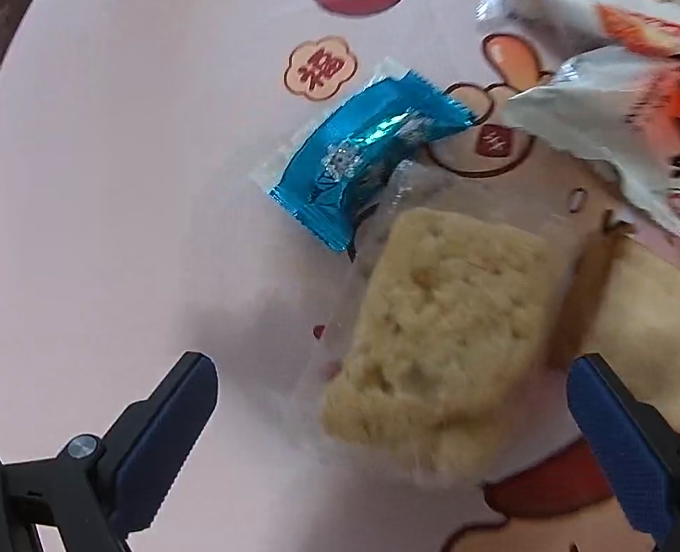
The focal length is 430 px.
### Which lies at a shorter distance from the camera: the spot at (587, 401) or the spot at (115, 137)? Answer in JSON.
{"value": "spot at (587, 401)"}

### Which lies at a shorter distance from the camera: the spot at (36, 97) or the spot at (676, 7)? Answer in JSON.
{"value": "spot at (676, 7)"}

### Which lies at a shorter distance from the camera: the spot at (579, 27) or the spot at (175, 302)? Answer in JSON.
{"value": "spot at (579, 27)"}

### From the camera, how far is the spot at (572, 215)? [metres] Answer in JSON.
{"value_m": 0.148}

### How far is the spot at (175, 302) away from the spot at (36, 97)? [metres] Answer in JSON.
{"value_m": 0.204}

